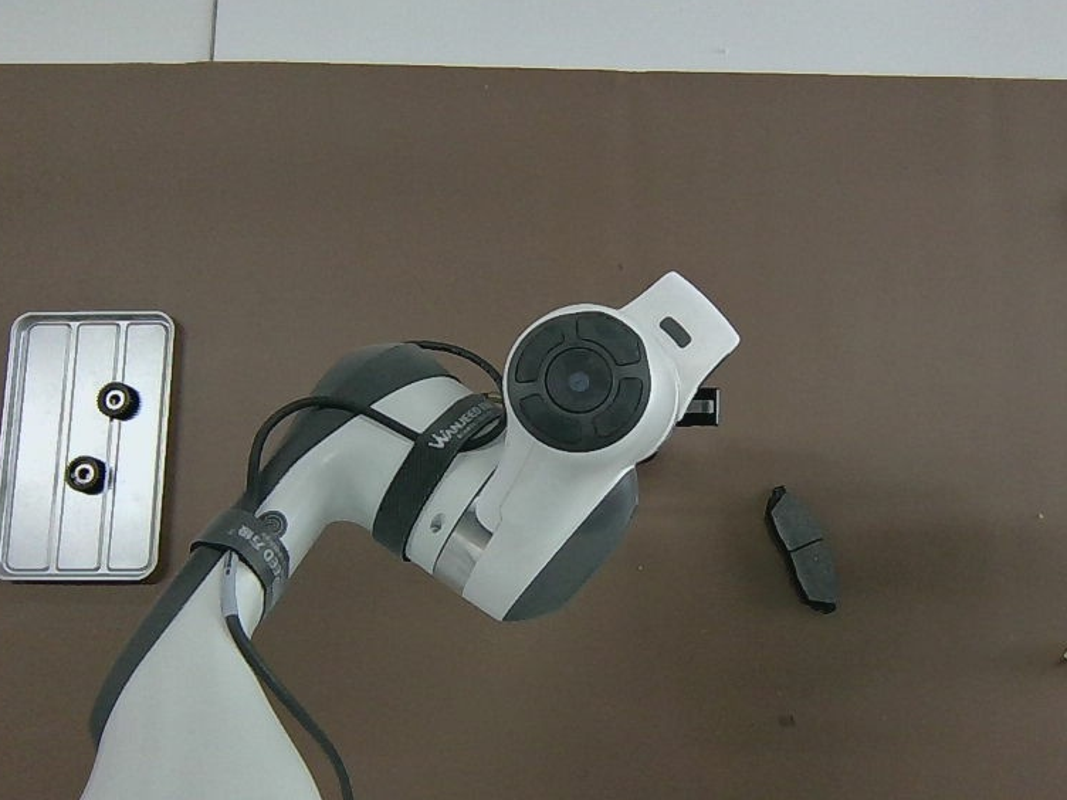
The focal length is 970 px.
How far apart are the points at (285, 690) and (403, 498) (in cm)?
42.7
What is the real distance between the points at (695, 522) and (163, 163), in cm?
60.4
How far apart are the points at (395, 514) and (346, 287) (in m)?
0.443
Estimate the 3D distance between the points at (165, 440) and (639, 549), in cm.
43.3
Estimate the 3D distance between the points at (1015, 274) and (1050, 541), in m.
0.247
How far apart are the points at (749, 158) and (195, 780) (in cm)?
73.9
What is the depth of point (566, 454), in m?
0.470
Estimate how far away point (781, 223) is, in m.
0.911
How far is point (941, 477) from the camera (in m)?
0.882
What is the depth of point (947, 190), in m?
0.922
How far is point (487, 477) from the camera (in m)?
0.513
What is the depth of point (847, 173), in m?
0.923
